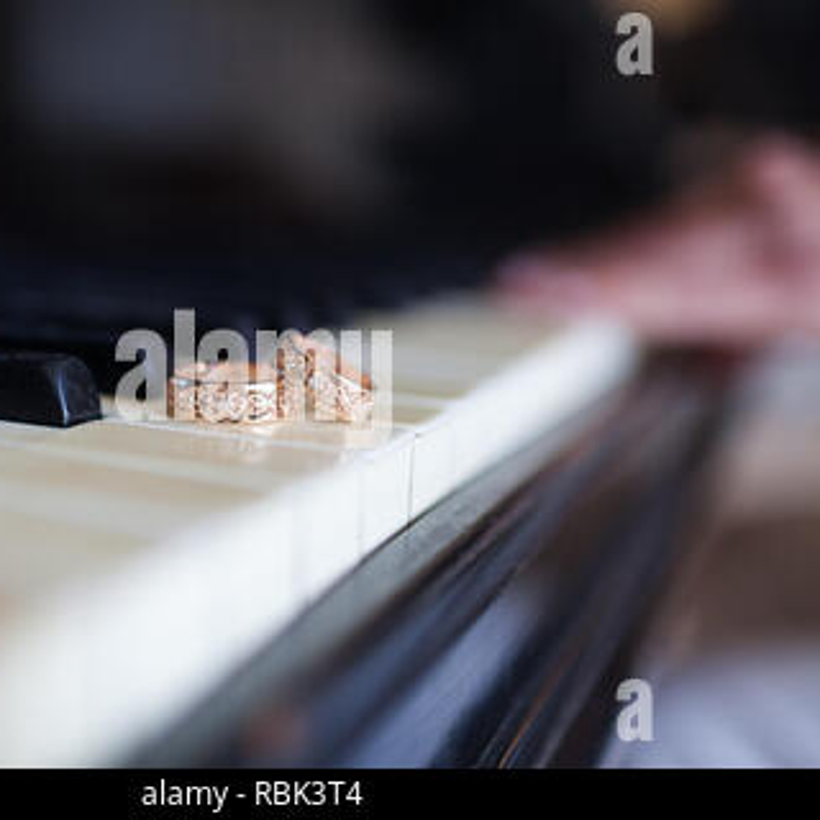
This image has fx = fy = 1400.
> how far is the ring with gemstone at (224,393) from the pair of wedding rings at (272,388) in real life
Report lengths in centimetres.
1.1 cm
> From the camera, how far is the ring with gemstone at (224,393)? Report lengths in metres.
0.254 m
